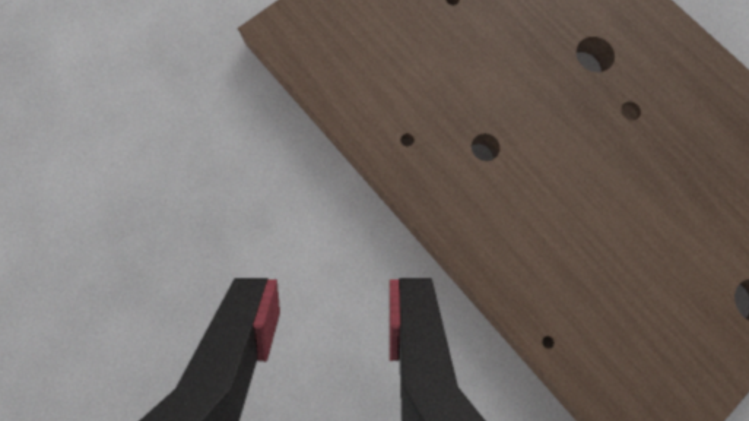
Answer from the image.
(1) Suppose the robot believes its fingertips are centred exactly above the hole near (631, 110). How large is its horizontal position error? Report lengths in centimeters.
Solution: 12.3
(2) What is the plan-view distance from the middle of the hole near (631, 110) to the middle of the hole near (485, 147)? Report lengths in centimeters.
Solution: 5.7
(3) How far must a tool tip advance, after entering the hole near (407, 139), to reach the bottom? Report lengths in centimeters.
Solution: 0.6
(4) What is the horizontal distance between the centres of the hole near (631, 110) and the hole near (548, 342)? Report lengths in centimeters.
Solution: 9.0
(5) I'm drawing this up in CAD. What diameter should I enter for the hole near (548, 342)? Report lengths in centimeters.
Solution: 0.4
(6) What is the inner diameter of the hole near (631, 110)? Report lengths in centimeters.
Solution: 0.8
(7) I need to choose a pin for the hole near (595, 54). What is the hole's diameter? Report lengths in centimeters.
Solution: 1.5
